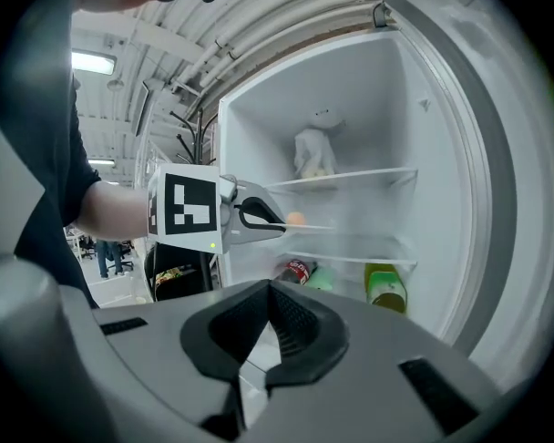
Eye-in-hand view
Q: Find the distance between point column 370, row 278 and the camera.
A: 0.357 m
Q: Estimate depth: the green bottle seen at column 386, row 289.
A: 0.266 m
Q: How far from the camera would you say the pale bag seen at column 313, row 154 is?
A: 0.435 m
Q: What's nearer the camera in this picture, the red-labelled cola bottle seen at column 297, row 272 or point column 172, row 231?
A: point column 172, row 231
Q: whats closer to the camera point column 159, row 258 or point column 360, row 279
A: point column 360, row 279
